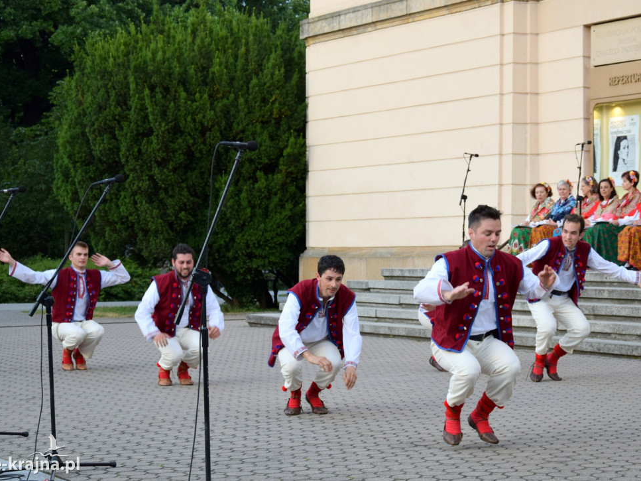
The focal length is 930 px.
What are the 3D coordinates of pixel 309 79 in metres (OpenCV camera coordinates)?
(-0.24, -3.65, 21.08)

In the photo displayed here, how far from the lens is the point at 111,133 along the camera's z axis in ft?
67.7

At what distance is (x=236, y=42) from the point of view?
2109cm

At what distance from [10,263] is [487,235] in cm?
541

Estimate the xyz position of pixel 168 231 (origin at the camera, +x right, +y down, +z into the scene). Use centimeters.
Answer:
(-334, -20, 2049)

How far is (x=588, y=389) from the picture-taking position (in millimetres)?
9400

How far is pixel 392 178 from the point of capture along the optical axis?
19383mm

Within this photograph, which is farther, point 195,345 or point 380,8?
point 380,8

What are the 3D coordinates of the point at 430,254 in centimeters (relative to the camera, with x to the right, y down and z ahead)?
(218, 28, 1844)

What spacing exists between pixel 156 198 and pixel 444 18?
7.28 m

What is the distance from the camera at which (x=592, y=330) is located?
1272 cm

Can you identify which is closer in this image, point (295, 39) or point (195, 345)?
point (195, 345)

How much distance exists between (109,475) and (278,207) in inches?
591

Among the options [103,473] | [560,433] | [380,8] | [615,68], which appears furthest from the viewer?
[380,8]

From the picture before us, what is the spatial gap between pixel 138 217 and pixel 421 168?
643cm

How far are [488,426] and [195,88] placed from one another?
14.9 metres

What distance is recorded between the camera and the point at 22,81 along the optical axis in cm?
3778

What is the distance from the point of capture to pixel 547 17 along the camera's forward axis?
17337mm

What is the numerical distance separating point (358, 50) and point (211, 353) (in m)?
9.11

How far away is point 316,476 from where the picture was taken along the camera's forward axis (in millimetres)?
5719

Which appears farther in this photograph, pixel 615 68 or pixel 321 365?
pixel 615 68

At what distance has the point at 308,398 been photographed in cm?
831

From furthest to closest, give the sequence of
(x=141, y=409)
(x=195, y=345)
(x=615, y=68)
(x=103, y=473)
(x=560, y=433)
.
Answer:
(x=615, y=68) → (x=195, y=345) → (x=141, y=409) → (x=560, y=433) → (x=103, y=473)
